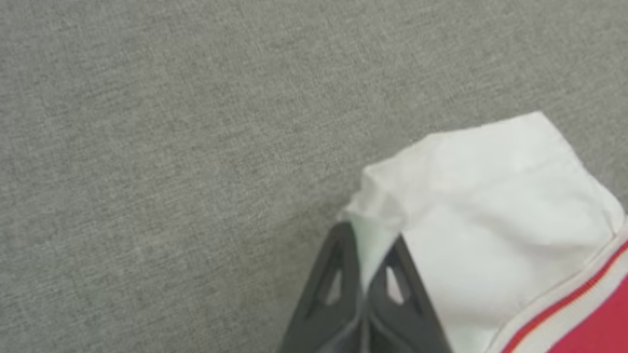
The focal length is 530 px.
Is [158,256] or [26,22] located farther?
[26,22]

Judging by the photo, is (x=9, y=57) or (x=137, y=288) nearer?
(x=137, y=288)

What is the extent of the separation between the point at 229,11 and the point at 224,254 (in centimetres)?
9.9

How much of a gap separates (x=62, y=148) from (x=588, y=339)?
0.20 metres

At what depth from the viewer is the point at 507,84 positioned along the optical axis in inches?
8.39

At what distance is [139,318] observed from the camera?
0.17 metres

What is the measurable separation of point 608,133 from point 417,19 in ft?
0.30

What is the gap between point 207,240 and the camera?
0.18 meters

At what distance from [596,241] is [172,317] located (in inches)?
5.68

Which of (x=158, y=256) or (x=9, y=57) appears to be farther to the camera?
(x=9, y=57)

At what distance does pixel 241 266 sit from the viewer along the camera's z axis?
0.18m

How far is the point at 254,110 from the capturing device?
198 mm

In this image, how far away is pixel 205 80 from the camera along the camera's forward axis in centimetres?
20.1

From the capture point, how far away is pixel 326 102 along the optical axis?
0.664 feet

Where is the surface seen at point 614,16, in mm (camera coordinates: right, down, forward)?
(135, -72, 232)

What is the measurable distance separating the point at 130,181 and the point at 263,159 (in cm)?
4.6

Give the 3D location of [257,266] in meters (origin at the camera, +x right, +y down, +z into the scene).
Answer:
(-0.019, 0.030, 0.178)

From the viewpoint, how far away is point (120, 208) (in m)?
0.18

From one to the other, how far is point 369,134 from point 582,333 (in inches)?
4.14

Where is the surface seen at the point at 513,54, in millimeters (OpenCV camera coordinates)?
(83, -51, 219)

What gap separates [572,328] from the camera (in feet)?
0.59
